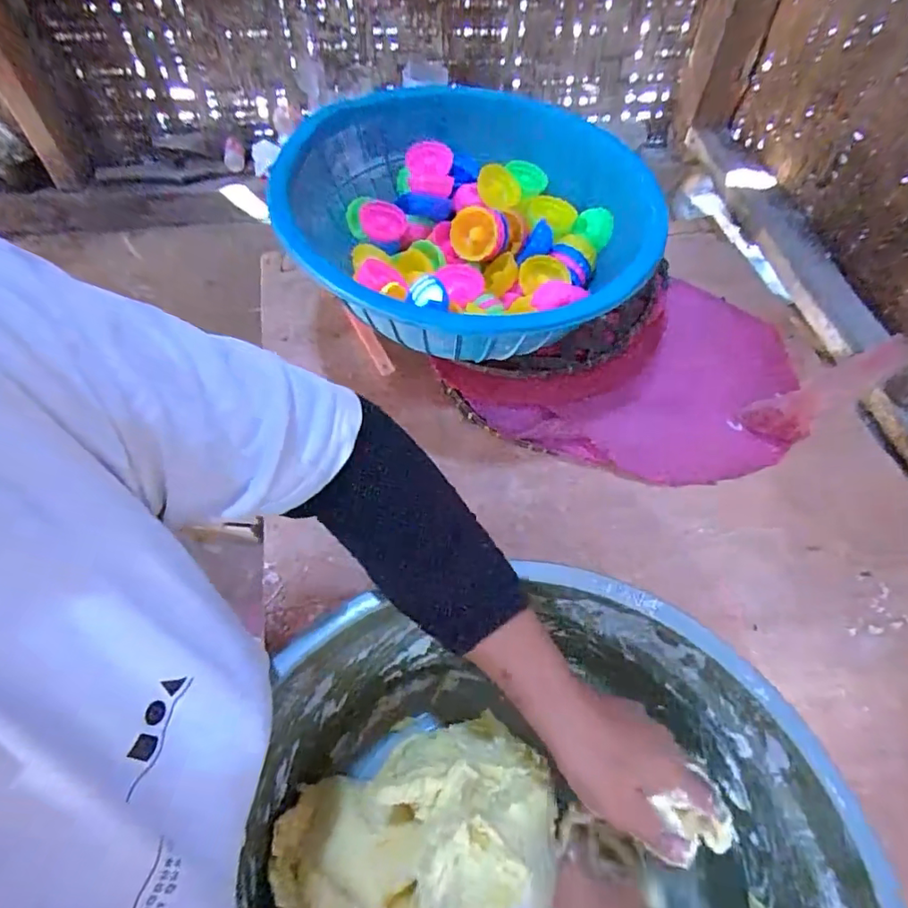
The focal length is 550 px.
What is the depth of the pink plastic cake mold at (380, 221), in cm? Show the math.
Opposite edges: (358, 221), (408, 221)
True span ≈ 6.4 cm
Apparent span = 408 - 358 = 50 px
Distance = focal length · true span / apparent span = 550 · 6.4 / 50 = 70.4 cm
